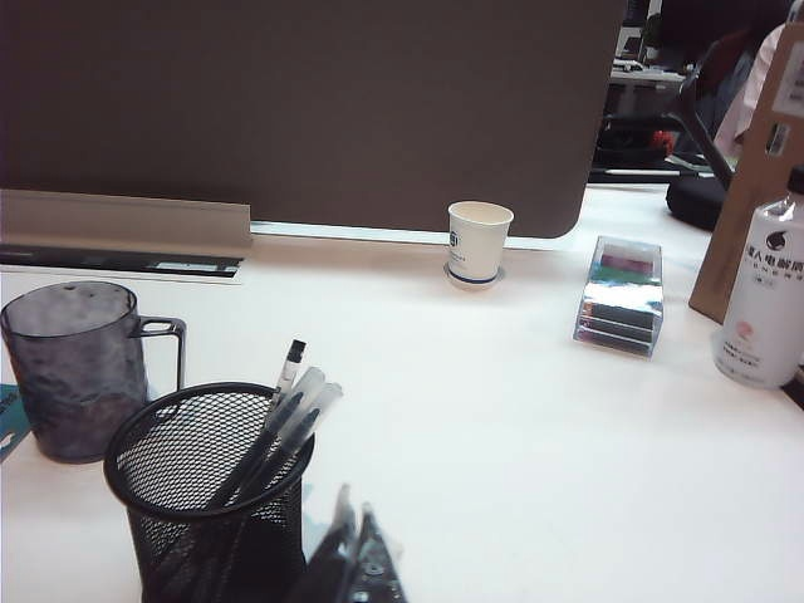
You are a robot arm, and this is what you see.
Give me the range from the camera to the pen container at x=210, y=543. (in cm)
24.0
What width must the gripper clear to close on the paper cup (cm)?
5.8
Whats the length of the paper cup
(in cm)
9.6
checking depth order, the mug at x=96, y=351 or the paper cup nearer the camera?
mug
